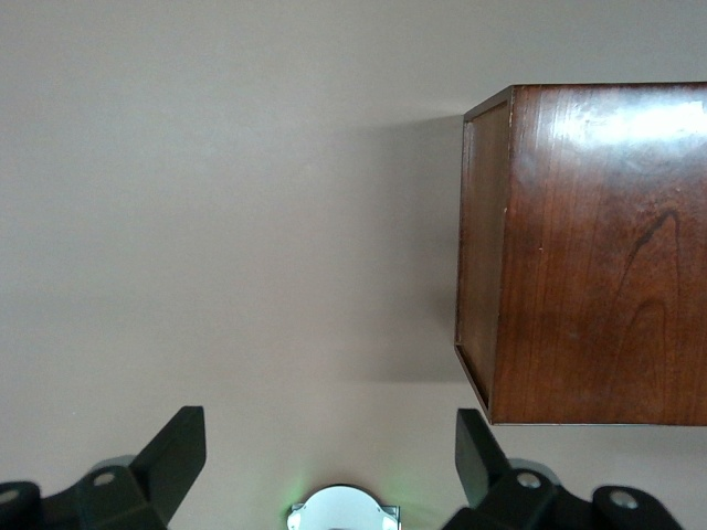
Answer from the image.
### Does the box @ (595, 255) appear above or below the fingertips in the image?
above

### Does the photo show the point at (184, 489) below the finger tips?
yes

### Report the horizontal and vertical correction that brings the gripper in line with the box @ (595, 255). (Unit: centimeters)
24.3 right; 5.4 up

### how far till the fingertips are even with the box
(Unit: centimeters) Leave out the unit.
25.7

